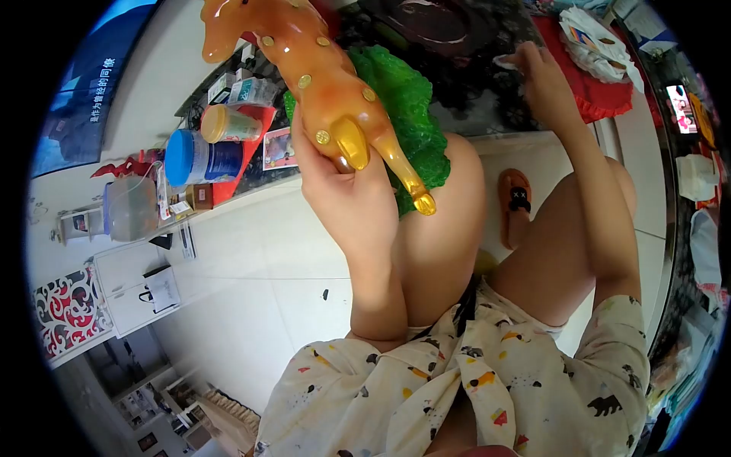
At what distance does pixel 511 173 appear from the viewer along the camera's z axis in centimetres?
64.2

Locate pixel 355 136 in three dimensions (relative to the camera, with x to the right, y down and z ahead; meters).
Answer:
(-0.016, -0.059, 0.127)

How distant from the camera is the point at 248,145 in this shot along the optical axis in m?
0.462

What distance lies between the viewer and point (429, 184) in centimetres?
24.6

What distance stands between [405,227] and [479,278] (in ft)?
0.965

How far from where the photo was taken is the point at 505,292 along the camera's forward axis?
0.405 m

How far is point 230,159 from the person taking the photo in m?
0.436

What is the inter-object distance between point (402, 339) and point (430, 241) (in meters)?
0.187

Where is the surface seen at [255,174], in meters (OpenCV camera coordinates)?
(-0.293, -0.148, 0.468)

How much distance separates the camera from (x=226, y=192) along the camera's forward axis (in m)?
0.515

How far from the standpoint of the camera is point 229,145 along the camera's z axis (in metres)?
0.422

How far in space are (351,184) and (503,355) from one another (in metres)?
0.266

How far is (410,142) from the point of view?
19.7 cm

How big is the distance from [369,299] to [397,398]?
116 millimetres

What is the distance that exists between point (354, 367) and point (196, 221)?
155.4cm

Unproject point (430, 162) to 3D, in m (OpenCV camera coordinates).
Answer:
(0.051, -0.080, 0.235)

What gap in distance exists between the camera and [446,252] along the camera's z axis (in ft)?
0.999
